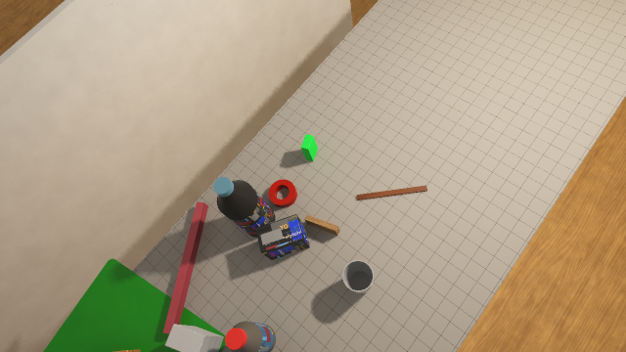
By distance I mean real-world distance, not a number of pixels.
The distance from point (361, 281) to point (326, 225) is 12.1 centimeters.
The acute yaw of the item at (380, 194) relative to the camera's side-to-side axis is 5 deg.
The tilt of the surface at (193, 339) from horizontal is 0 deg.
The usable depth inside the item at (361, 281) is 6.8 centimeters.
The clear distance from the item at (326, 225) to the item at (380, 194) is 7.2 centimeters.
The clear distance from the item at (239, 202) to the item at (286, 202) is 1.1 centimeters.
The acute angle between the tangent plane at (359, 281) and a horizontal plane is 0 deg.
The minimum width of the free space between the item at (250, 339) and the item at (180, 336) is 4.6 centimeters.
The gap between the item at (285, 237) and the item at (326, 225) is 0.7 centimeters.
